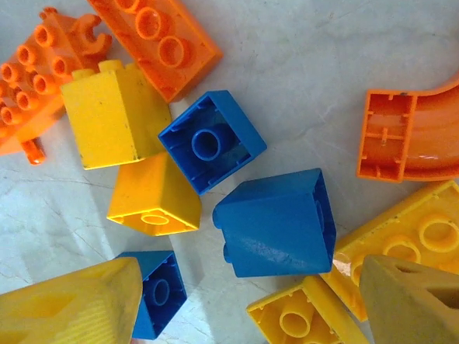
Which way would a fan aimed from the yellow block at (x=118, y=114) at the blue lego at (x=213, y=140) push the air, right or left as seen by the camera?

right

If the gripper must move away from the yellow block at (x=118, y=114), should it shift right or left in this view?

right

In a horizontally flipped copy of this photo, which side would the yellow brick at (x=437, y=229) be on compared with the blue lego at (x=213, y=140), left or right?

left

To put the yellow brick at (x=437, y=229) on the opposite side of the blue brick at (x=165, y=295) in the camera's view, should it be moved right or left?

left

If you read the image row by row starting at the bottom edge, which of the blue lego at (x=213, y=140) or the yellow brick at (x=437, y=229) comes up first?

the yellow brick

